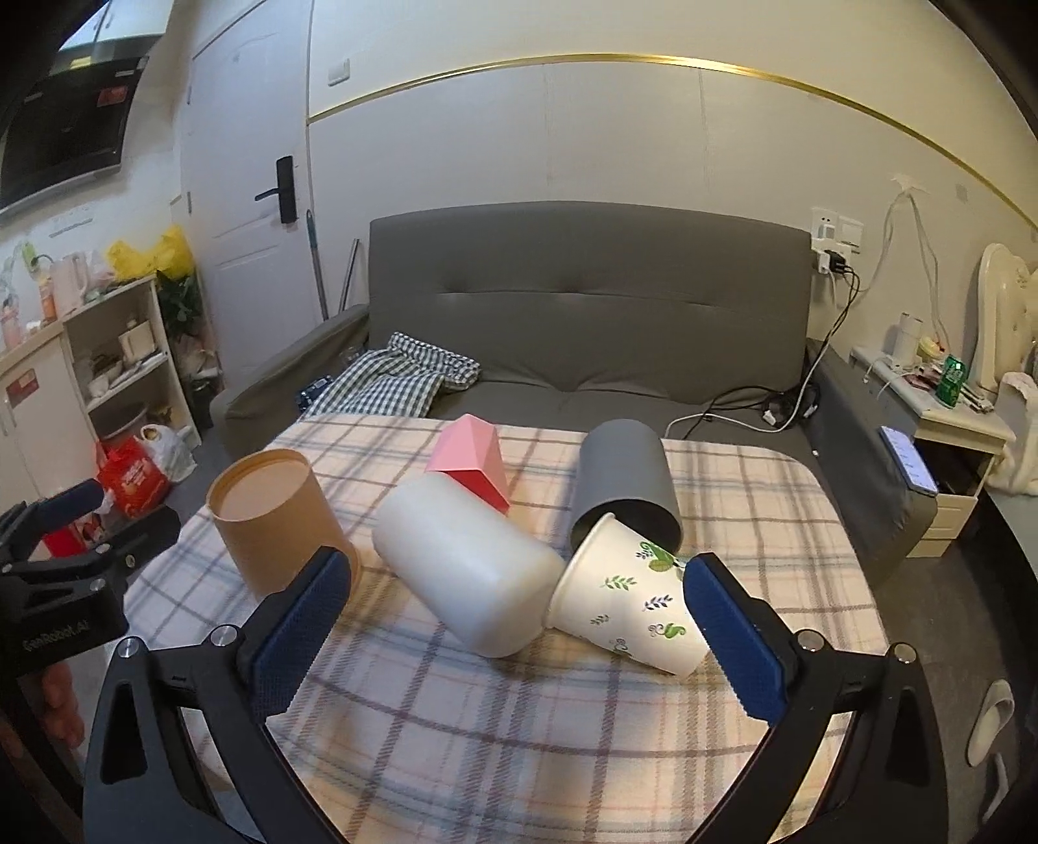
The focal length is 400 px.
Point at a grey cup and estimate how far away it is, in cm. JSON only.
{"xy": [625, 479], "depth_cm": 23.0}
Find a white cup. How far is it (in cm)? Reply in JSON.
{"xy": [477, 569], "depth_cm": 18.3}
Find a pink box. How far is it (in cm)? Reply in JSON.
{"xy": [466, 452], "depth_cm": 27.4}
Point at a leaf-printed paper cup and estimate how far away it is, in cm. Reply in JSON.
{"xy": [617, 596], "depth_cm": 17.2}
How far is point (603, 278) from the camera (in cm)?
84.4
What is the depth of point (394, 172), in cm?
93.8
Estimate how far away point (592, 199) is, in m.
0.857
